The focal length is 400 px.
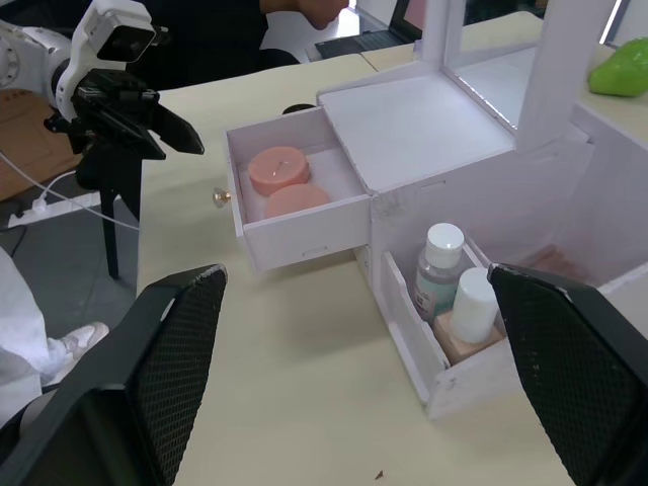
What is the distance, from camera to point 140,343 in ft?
0.201

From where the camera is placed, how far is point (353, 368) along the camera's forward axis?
1.040 ft

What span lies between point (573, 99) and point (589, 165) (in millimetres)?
75

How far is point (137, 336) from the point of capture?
0.205 ft

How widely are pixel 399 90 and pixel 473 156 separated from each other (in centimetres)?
12.1

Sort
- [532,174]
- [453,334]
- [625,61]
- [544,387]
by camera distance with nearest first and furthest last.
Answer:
1. [544,387]
2. [453,334]
3. [532,174]
4. [625,61]

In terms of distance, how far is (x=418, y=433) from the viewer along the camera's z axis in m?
0.281

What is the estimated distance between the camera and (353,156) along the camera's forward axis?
0.999ft

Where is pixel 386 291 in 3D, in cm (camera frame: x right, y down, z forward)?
(5.1, 4.2, 32.9)

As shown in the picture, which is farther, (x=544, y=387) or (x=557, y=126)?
(x=557, y=126)

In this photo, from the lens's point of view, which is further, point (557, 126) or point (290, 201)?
point (290, 201)

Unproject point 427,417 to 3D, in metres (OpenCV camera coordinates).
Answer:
(0.075, 0.128, 0.286)

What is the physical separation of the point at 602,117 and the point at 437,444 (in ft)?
0.862

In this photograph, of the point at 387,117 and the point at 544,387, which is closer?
the point at 544,387

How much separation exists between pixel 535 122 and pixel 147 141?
293 millimetres

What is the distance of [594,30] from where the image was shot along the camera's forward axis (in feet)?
0.727

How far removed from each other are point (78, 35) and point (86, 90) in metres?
0.044

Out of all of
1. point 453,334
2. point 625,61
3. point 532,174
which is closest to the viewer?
point 453,334

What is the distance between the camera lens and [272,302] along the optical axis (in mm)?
365

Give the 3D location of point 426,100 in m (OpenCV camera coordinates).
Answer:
(0.090, -0.123, 0.350)

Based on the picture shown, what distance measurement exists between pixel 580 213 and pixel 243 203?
28.3 centimetres

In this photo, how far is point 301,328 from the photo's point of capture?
34.4cm

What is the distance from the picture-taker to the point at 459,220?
31.4 cm
